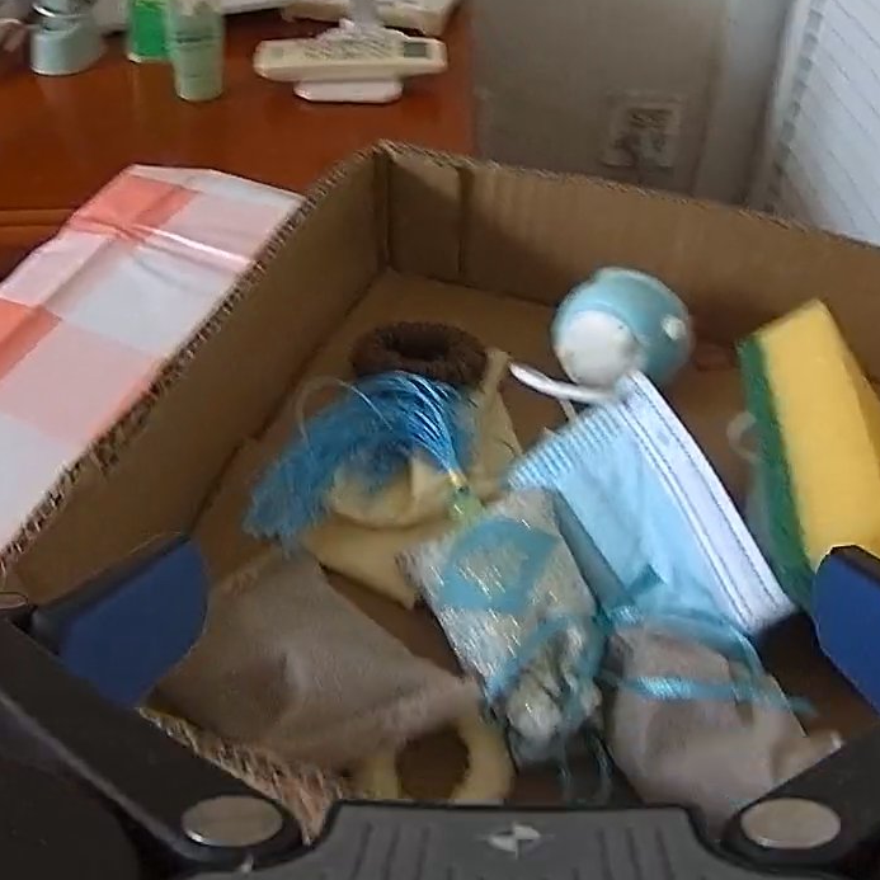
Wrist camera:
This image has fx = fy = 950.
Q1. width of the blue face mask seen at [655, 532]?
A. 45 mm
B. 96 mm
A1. A.

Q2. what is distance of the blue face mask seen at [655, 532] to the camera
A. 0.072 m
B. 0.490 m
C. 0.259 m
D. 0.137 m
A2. C.

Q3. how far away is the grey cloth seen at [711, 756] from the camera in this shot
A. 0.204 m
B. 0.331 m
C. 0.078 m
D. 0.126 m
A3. A.

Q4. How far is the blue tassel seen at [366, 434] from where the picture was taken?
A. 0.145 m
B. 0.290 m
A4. B.

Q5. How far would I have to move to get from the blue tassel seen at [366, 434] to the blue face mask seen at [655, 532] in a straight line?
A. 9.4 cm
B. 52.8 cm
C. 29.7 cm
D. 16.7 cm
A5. A.

